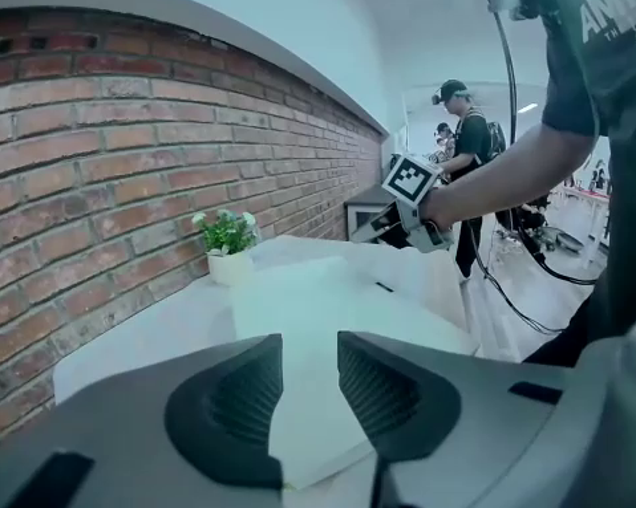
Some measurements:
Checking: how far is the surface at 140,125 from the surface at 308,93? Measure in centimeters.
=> Best guess: 85.2 centimetres.
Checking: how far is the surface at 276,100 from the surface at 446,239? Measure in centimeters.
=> Best guess: 78.9 centimetres.
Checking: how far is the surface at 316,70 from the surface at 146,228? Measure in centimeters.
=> Best guess: 85.6 centimetres.
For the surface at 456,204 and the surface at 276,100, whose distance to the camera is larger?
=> The surface at 276,100 sits farther back.
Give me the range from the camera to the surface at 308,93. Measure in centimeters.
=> Maybe 85.2 centimetres.
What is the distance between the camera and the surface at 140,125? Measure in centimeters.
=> I'd say 29.8 centimetres.
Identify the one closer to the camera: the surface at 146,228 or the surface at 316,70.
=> The surface at 146,228 is nearer the lens.
